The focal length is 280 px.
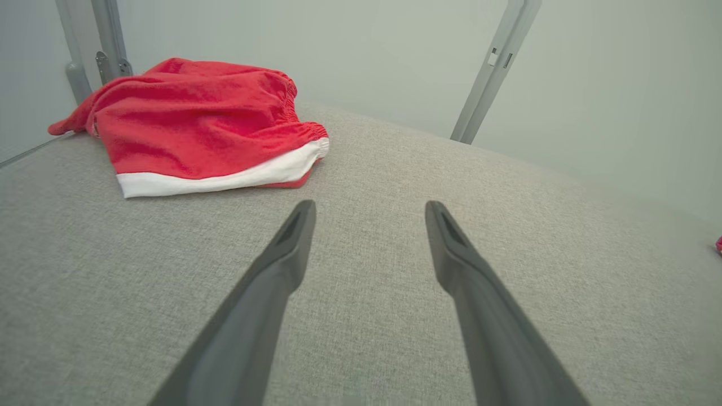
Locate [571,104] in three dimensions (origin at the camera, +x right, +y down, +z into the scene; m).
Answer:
(0.540, -0.241, 0.698)

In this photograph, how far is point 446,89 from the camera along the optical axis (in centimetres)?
70.0

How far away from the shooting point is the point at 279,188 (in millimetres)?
250

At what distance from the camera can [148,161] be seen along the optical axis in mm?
215

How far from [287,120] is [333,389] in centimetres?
23.2

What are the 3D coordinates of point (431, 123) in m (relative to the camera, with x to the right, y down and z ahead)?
(0.194, -0.204, 0.767)

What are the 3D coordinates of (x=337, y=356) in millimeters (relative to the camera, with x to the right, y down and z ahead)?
(-13, 91, 160)

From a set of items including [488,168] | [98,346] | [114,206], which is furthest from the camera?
[488,168]

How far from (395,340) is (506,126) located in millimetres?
746

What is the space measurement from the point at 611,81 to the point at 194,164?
2.957ft

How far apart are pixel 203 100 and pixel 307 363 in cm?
22.1

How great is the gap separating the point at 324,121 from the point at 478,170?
0.218m

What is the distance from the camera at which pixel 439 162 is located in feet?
1.191

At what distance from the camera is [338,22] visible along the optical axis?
618 mm

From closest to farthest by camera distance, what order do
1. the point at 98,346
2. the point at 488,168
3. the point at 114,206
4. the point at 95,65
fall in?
the point at 98,346
the point at 114,206
the point at 488,168
the point at 95,65

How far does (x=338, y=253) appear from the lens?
0.689 feet

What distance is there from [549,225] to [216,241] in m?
0.323

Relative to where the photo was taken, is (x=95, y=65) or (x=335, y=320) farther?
(x=95, y=65)

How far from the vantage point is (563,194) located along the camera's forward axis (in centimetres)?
37.0

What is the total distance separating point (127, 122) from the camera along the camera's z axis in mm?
217

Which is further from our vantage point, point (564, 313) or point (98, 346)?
point (564, 313)

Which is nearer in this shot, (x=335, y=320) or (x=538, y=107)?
(x=335, y=320)

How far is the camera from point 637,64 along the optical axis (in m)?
0.624
